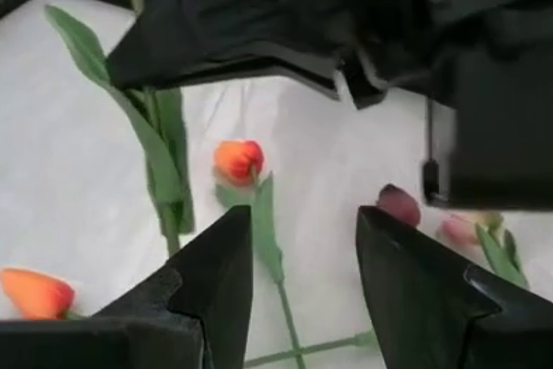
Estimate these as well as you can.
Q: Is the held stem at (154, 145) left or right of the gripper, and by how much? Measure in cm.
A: left: 4.7 cm
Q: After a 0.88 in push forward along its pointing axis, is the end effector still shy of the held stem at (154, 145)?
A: yes
